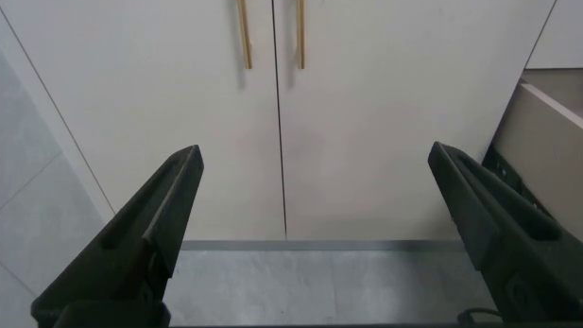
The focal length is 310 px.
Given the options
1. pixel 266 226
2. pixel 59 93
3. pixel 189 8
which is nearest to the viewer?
pixel 189 8

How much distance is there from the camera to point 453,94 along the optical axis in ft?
1.73

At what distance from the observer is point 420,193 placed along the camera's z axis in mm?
682

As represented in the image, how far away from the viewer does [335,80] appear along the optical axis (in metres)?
0.51

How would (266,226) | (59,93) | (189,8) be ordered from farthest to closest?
1. (266,226)
2. (59,93)
3. (189,8)

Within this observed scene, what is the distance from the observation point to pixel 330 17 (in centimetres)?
44.6

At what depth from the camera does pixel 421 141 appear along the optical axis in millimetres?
588

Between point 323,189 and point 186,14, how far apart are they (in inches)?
16.53

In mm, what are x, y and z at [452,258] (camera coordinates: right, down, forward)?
(461, 272, 864)

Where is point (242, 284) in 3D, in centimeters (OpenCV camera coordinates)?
(-13.1, 32.1, 81.5)

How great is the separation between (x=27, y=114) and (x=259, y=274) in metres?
0.62

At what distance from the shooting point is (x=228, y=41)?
0.47m

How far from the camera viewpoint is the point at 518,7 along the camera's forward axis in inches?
17.18

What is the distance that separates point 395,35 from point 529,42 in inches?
8.41

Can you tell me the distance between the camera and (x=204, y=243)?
2.868 feet

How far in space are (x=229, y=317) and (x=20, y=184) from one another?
0.51 metres

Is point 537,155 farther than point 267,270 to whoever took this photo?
No

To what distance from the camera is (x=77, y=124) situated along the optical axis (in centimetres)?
56.1

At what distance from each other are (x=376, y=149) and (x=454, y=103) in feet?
0.52

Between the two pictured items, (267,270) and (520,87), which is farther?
(267,270)

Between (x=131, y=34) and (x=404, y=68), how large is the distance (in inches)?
16.88

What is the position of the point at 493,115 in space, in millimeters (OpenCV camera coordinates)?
(370, -88, 552)
